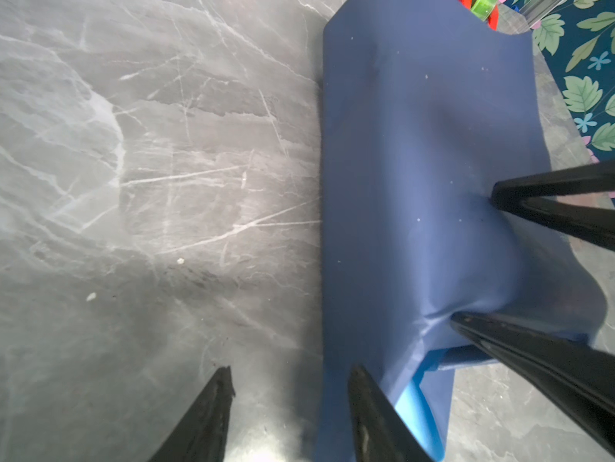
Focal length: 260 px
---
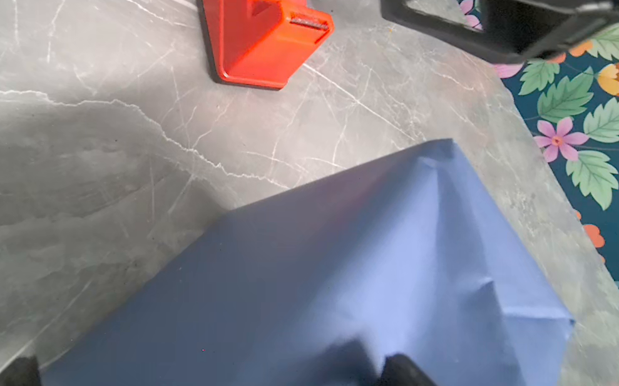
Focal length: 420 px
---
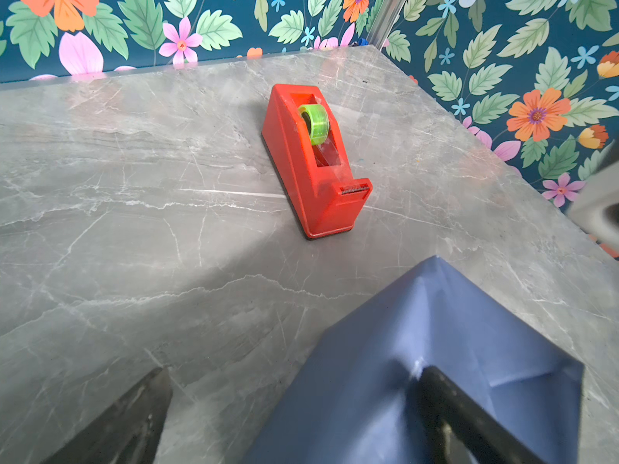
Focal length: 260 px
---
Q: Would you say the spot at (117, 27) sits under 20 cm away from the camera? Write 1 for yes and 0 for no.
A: 0
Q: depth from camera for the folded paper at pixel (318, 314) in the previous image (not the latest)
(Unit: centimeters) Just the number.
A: 10.1
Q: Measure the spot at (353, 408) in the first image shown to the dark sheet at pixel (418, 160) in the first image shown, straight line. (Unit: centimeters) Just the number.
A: 10.4
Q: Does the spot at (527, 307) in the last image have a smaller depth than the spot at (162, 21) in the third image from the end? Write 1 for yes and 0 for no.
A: 0
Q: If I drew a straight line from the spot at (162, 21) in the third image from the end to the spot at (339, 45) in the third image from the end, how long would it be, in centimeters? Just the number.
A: 12.1
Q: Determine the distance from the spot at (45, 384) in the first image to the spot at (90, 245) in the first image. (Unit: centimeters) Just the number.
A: 5.5
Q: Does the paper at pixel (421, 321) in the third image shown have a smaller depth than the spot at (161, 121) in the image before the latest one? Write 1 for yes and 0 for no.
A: 1
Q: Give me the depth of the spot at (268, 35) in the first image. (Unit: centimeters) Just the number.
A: 21.0
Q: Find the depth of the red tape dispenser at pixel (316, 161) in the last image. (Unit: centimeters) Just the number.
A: 26.3
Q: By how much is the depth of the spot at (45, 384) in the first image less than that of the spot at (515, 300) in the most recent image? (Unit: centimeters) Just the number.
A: 24.3
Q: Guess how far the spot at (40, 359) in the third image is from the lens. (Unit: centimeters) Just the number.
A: 15.7
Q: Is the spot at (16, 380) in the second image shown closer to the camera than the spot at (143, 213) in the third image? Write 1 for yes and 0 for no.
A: 1
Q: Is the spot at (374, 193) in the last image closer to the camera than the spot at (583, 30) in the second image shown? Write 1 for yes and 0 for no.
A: 0
